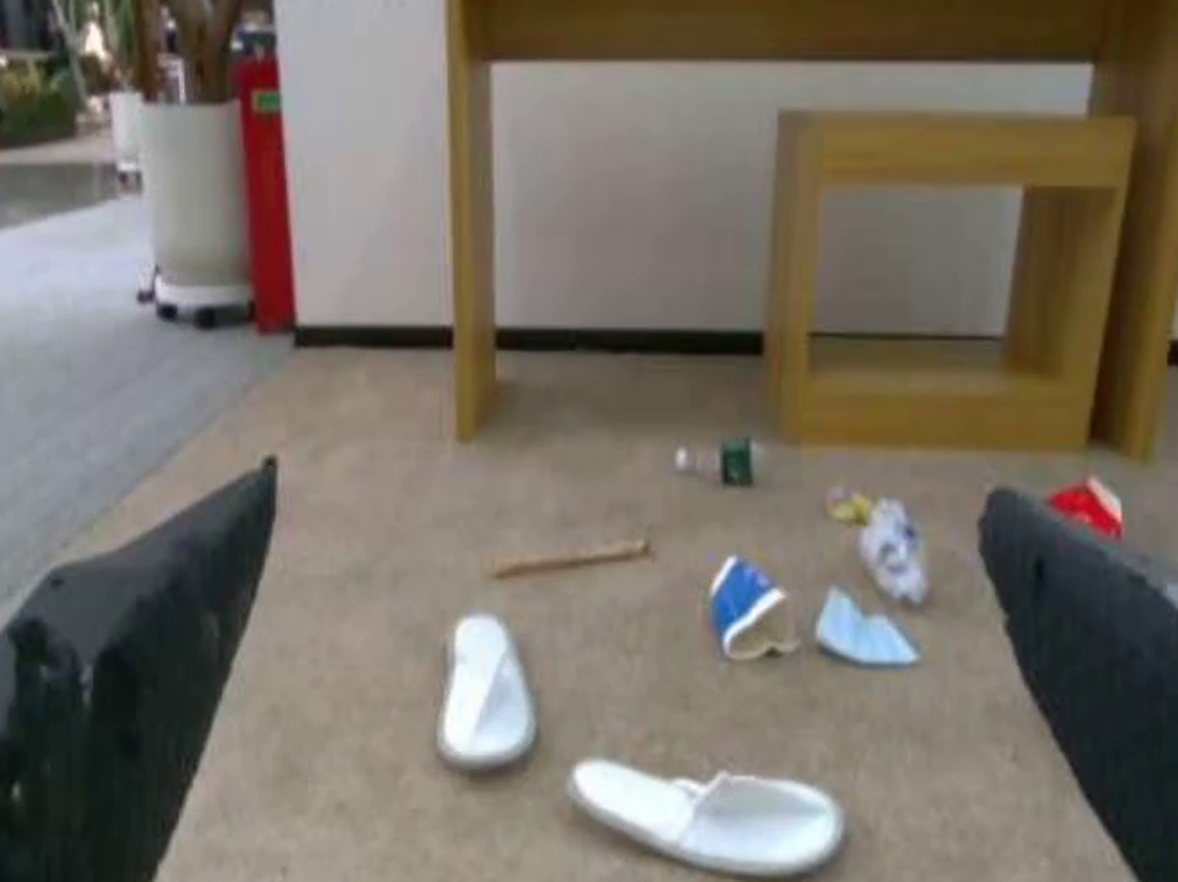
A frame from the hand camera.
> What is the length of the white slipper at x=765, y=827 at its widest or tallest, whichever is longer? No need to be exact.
24 cm.
